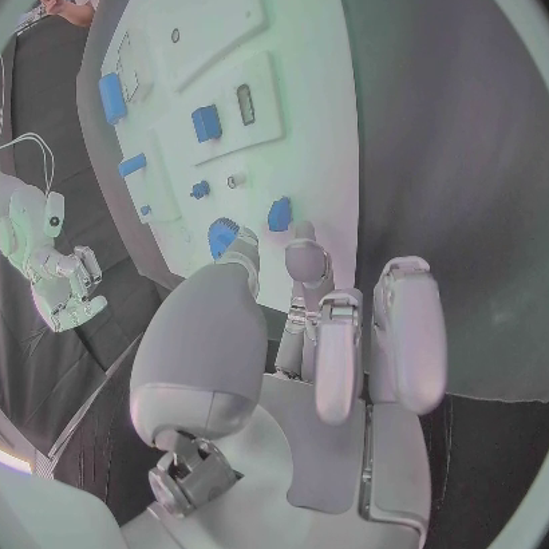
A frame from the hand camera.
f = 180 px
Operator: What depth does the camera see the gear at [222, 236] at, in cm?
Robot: It's 19.4 cm away.
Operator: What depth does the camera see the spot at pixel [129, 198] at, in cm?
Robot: It's 33.2 cm away.
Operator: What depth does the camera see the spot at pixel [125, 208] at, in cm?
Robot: It's 37.5 cm away.
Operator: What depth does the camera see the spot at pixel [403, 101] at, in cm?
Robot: It's 7.3 cm away.
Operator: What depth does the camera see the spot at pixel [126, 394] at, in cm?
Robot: It's 69.2 cm away.
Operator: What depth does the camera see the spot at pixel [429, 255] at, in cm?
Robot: It's 11.1 cm away.
